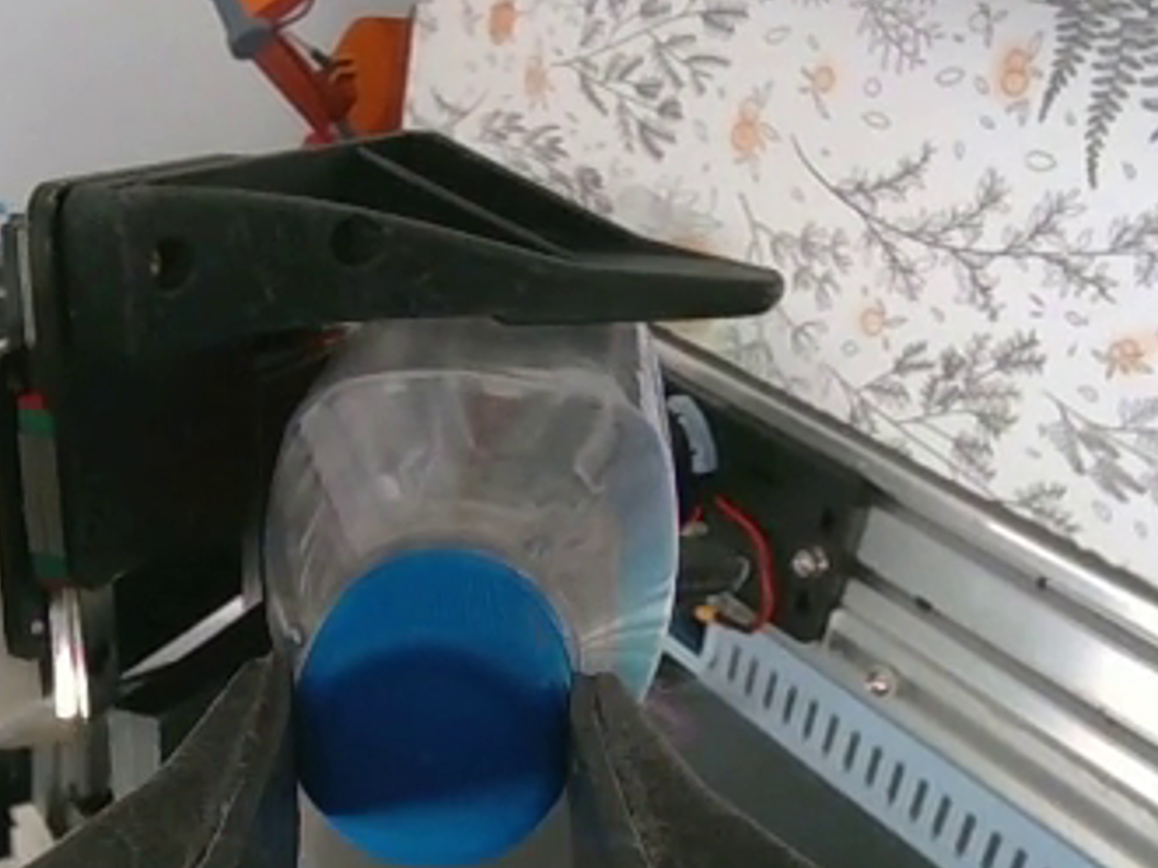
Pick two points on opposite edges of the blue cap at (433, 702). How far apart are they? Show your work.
Physical size ≈ 3.3 cm
Edge pixels: (433, 551), (433, 866)
Size in the image = 866 - 551 = 315 px
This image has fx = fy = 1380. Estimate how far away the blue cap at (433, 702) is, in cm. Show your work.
Distance = focal length * physical size / size in the image = 1380 * 3.3 / 315 = 14.5 cm
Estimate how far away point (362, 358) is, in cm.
21.1
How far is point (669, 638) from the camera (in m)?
0.609
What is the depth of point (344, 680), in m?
0.140
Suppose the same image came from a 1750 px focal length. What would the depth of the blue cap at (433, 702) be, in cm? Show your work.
Distance = focal length * physical size / size in the image = 1750 * 3.3 / 315 = 18.3 cm
